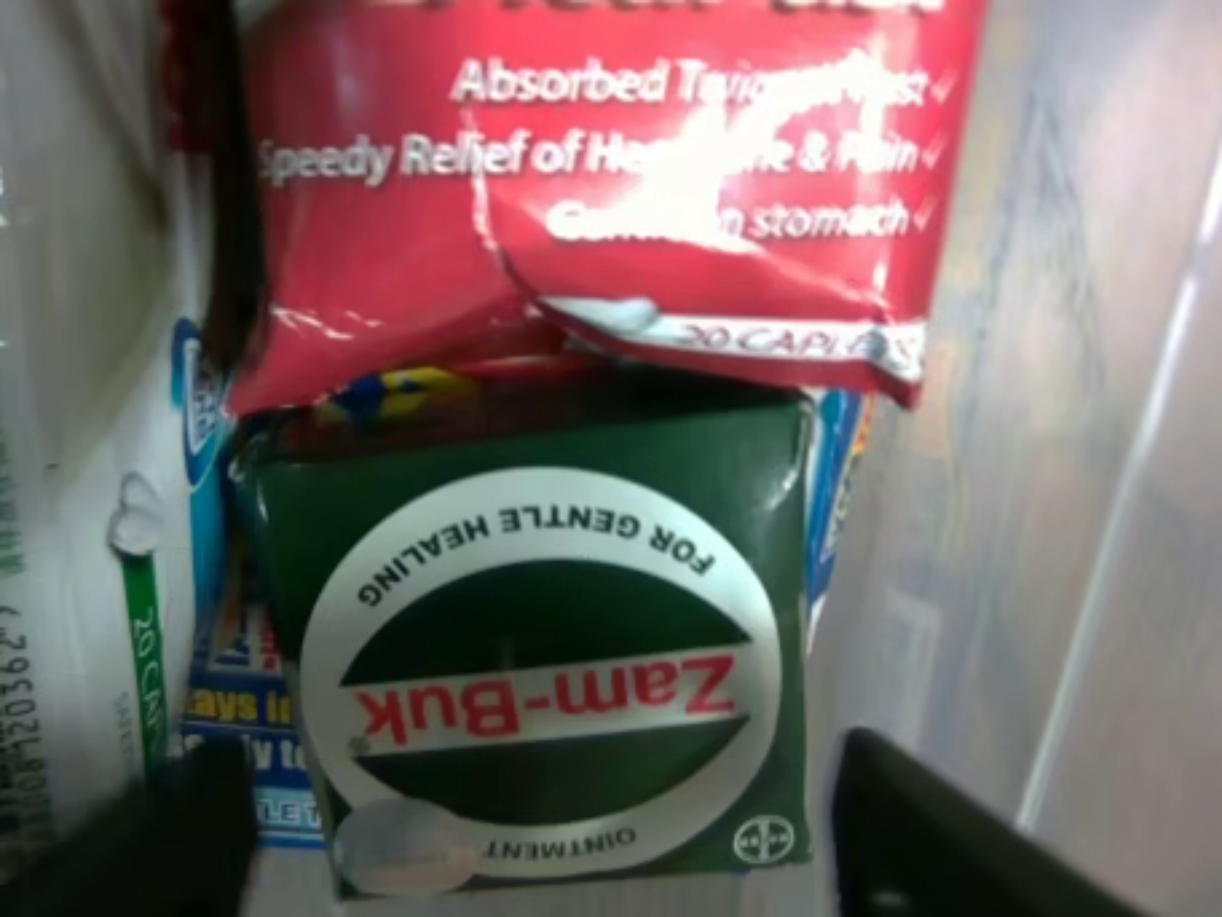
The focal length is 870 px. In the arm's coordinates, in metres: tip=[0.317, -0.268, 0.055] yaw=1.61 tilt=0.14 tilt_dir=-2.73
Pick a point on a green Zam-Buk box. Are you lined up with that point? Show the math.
Green Zam-Buk box: at (529, 545)
Spot straight below the gripper: (518, 744)
Gap right in the picture ≈ 0.001 m
Gap up in the picture ≈ 0.025 m
Picture right, in the arm's axes = (cos(yaw), sin(yaw)) = (cos(1.61), sin(1.61)) = (-0.039, 0.999)
Picture up, in the arm's axes = (-sin(yaw), cos(yaw)) = (-0.999, -0.039)
Move = gap right × picture right + gap up × picture up = 0.001 × (-0.039, 0.999) + 0.025 × (-0.999, -0.039) = (-0.025, 0.000) m
Goal = tip + move = (0.317, -0.268) + (-0.025, 0.000) = (0.292, -0.268) m
Distance to move = √((-0.025)² + 0.000²) = 0.025 m
Lined up (within 0.02 m)? 0.025 ≥ 0.02, so no
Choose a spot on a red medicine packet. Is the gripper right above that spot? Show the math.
Red medicine packet: at (631, 162)
Spot straight below the gripper: (518, 744)
Gap right in the picture ≈ 0.010 m
Gap up in the picture ≈ 0.064 m
Picture right, in the arm's axes = (cos(yaw), sin(yaw)) = (cos(1.61), sin(1.61)) = (-0.039, 0.999)
Picture up, in the arm's axes = (-sin(yaw), cos(yaw)) = (-0.999, -0.039)
Move = gap right × picture right + gap up × picture up = 0.010 × (-0.039, 0.999) + 0.064 × (-0.999, -0.039) = (-0.064, 0.007) m
Goal = tip + move = (0.317, -0.268) + (-0.064, 0.007) = (0.253, -0.261) m
Distance to move = √((-0.064)² + 0.007²) = 0.064 m
Lined up (within 0.02 m)? 0.064 ≥ 0.02, so no
